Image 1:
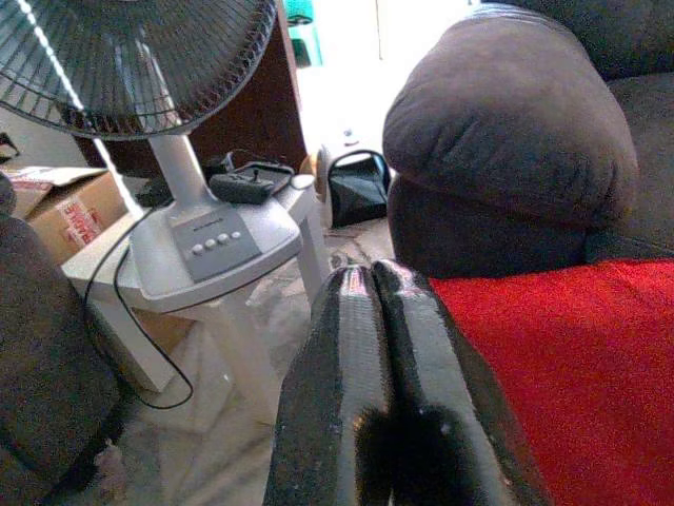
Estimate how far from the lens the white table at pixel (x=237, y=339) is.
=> That's 24.7 inches.
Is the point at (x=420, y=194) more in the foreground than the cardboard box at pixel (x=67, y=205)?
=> Yes
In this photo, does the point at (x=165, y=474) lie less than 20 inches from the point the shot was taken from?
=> No
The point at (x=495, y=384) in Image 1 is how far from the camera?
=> About 2.5 inches from the camera.
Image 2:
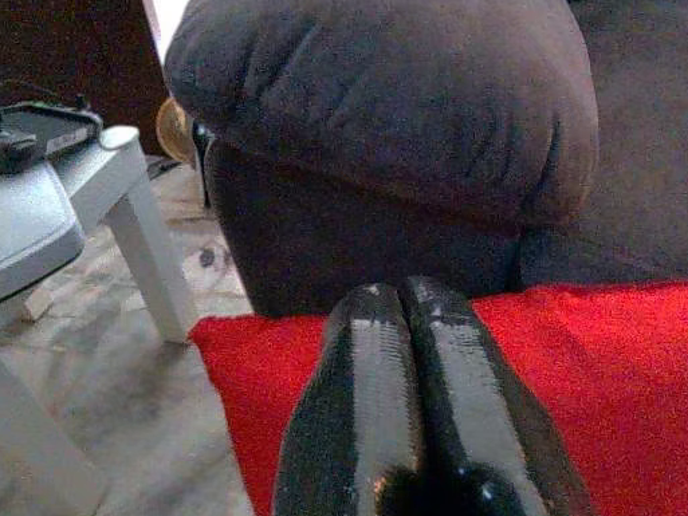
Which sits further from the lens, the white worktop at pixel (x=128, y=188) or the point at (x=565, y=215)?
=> The white worktop at pixel (x=128, y=188) is farther.
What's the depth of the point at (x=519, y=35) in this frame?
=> The camera is 11.2 inches from the point at (x=519, y=35).
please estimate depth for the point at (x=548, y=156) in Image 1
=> The camera is 15.3 inches from the point at (x=548, y=156) in Image 1.
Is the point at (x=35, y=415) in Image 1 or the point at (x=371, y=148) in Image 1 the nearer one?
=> The point at (x=35, y=415) in Image 1, by the look of it.
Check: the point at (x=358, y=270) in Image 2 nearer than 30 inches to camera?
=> Yes
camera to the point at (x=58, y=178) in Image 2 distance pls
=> Somewhere near 21.6 inches.
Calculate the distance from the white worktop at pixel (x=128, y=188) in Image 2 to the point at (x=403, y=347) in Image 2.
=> That's roughly 24.1 inches.
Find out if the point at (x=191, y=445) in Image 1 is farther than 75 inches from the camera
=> No
